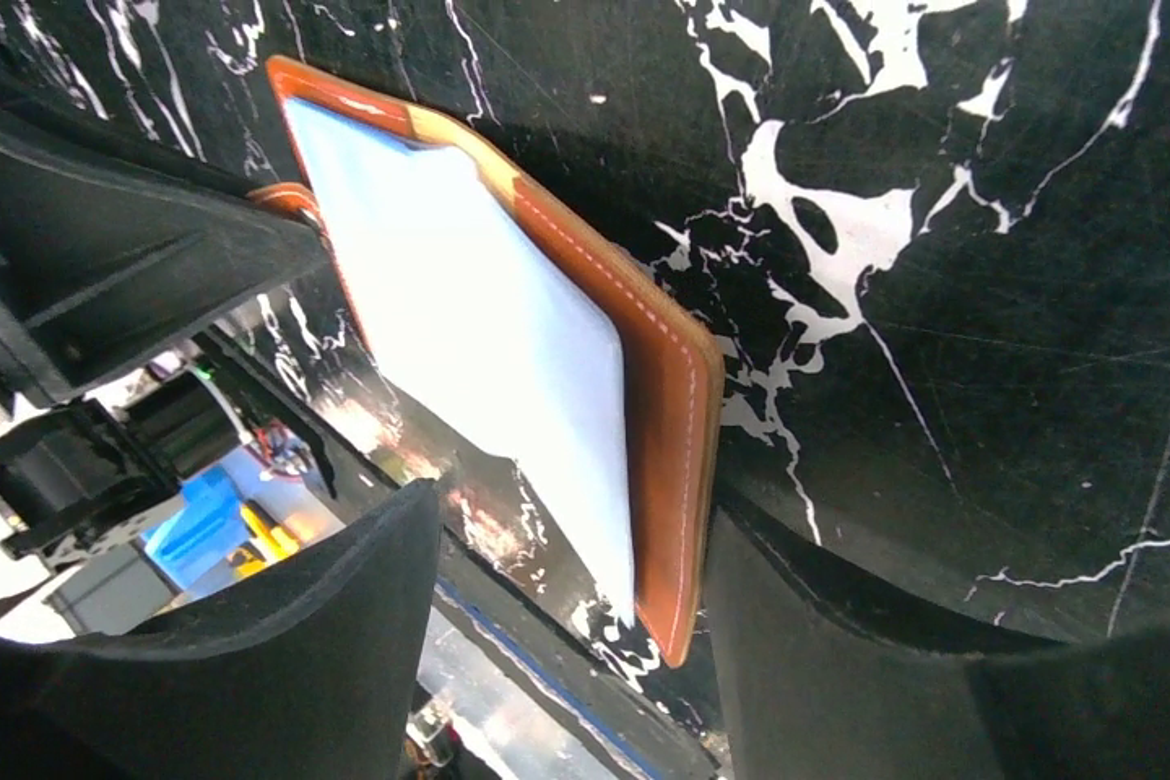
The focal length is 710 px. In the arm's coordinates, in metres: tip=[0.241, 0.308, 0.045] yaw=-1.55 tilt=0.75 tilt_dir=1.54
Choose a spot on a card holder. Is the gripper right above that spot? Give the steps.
Card holder: pixel (671, 353)
Going straight down, the gripper lands at: (589, 466)
Error right in the image ≈ 0.016 m
Error up in the image ≈ 0.045 m
Image right, in the arm's axes = (cos(yaw), sin(yaw)) = (cos(-1.55), sin(-1.55)) = (0.021, -1.000)
Image up, in the arm's axes = (-sin(yaw), cos(yaw)) = (1.000, 0.021)
Move = error right × image right + error up × image up = 0.016 × (0.021, -1.000) + 0.045 × (1.000, 0.021) = (0.045, -0.015) m
Goal = tip + move = (0.241, 0.308) + (0.045, -0.015) = (0.286, 0.293) m
Length of the move = √(0.045² + (-0.015)²) = 0.047 m
Lined up (within 0.02 m)? 0.047 ≥ 0.02, so no
